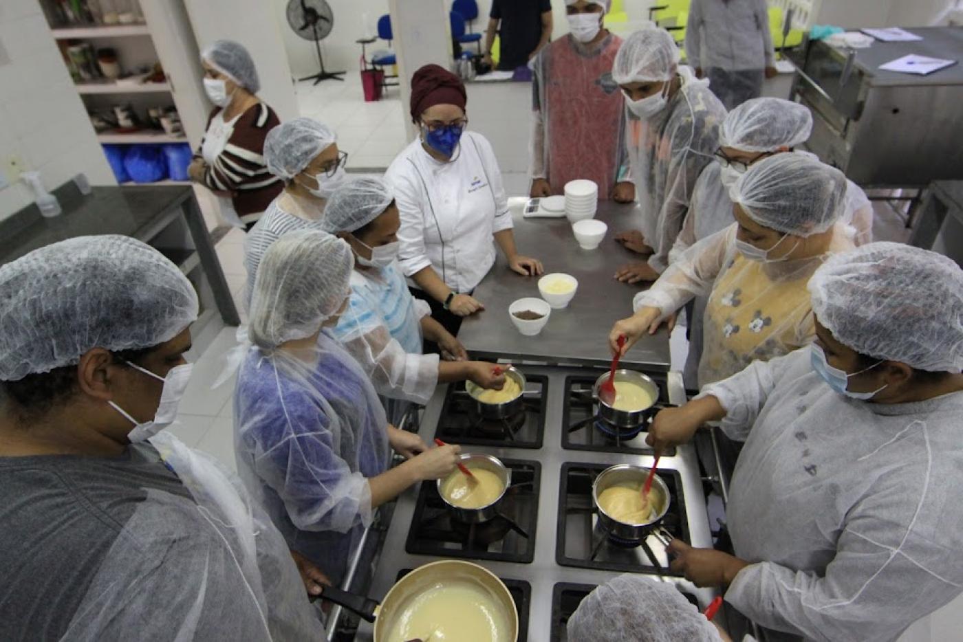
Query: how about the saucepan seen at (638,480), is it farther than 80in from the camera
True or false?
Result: False.
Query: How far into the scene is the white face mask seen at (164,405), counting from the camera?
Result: Its depth is about 100.9cm.
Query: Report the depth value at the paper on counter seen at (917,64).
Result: Approximately 302.4cm.
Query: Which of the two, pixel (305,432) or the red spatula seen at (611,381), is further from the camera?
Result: The more distant is the red spatula seen at (611,381).
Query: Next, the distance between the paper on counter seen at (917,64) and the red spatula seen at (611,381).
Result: 254.8cm
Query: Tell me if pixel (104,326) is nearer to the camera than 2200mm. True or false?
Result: True.
